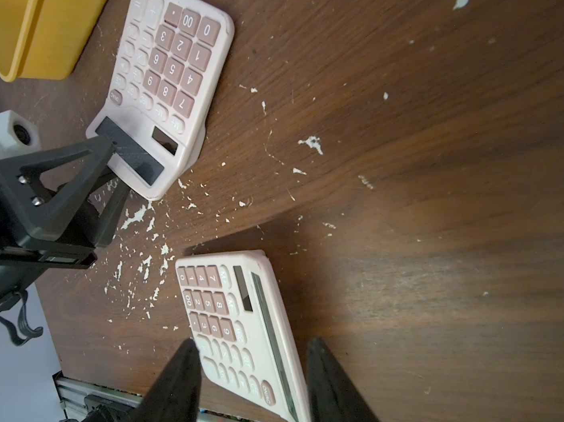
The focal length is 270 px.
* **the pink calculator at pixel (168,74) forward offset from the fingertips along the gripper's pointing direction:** 0.17 m
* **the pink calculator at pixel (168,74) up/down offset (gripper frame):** up by 0.08 m
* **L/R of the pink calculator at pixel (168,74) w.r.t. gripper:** left
